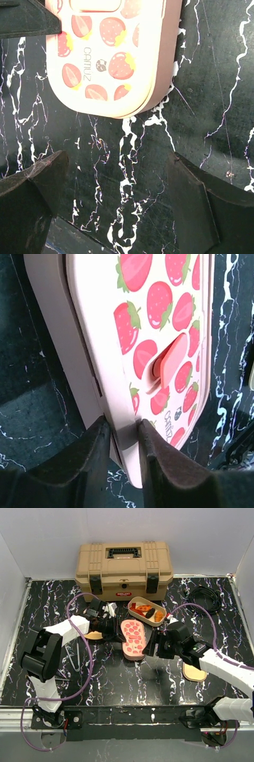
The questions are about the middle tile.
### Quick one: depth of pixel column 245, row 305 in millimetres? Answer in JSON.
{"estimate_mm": 299}

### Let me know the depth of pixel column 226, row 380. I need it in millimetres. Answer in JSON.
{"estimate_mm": 342}

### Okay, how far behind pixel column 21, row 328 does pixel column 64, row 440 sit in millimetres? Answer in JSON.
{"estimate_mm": 53}

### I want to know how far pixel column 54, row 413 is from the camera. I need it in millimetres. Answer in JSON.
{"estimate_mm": 183}

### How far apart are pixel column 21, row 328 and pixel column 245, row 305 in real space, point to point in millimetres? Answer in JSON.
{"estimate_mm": 250}

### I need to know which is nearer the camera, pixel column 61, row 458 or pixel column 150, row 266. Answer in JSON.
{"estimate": "pixel column 61, row 458"}

